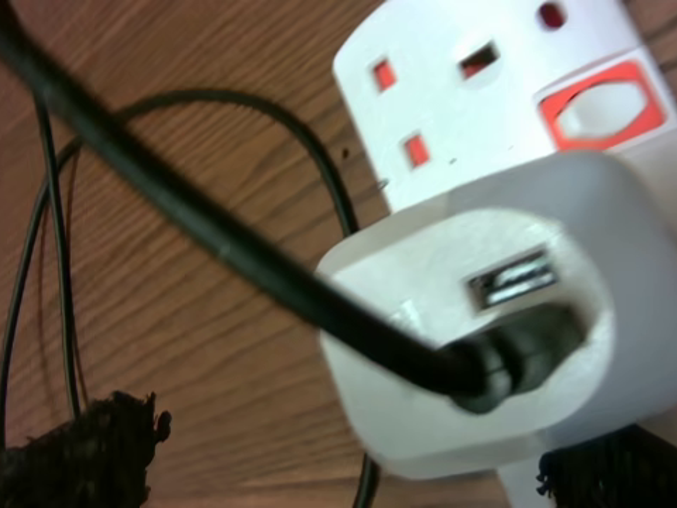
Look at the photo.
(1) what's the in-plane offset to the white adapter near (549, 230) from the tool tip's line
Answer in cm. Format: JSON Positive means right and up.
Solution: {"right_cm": 2.8, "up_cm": 4.5}
